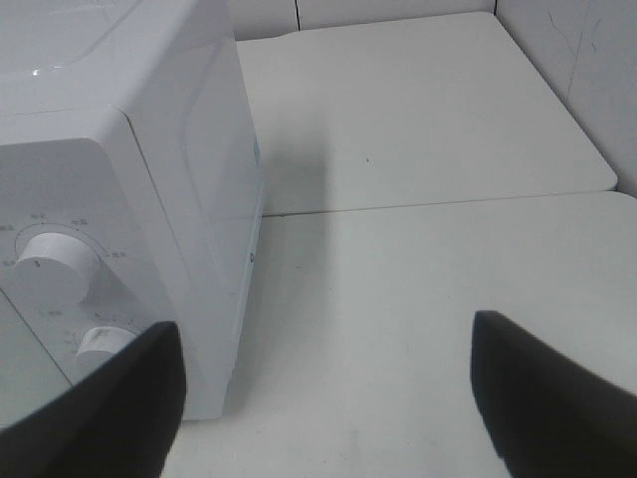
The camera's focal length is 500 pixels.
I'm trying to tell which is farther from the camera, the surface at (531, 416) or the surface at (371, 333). The surface at (371, 333).
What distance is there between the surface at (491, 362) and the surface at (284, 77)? 72.1cm.
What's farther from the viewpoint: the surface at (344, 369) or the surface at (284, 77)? The surface at (284, 77).
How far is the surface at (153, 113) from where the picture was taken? 26.7cm.
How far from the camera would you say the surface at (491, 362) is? 10.8cm.
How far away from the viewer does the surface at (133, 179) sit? 24.5cm.
